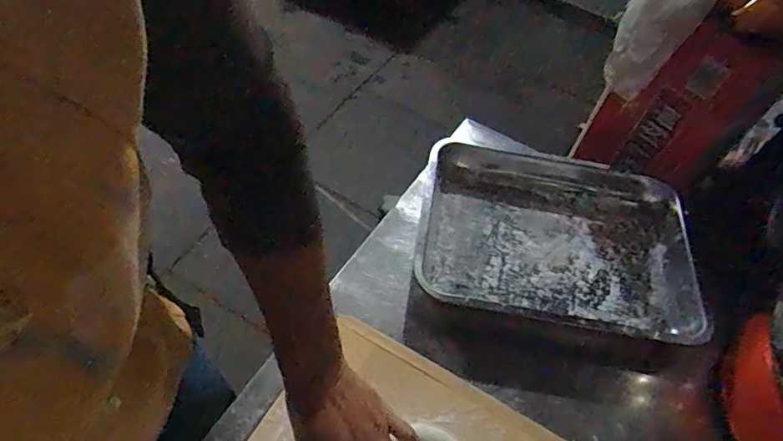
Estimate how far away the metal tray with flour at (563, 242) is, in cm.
67.8
